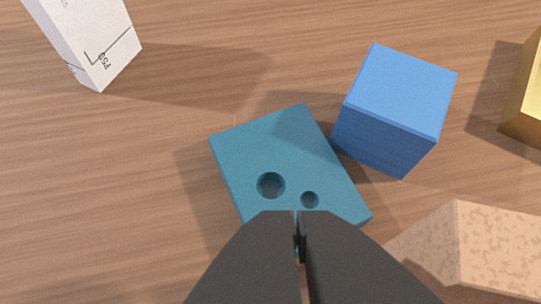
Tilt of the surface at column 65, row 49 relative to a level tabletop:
90 degrees
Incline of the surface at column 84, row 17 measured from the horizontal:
90 degrees
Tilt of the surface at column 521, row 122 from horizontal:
90 degrees
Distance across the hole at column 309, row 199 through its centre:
0.01 m
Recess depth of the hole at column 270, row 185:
0.01 m
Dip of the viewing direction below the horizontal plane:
62 degrees
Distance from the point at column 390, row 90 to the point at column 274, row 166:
0.07 m
